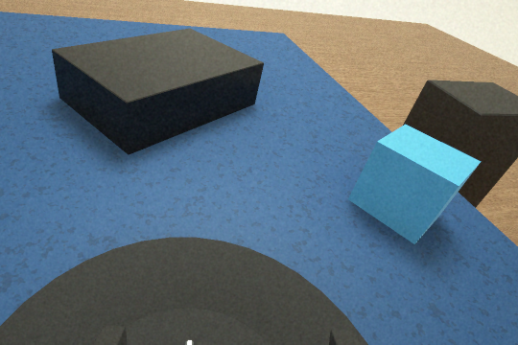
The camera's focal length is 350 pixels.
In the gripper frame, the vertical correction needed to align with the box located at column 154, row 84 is 8.7 cm up.
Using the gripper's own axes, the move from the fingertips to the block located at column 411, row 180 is 14.3 cm to the right, 1.4 cm up and 16.1 cm forward.
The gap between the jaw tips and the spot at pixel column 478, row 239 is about 28.8 cm.
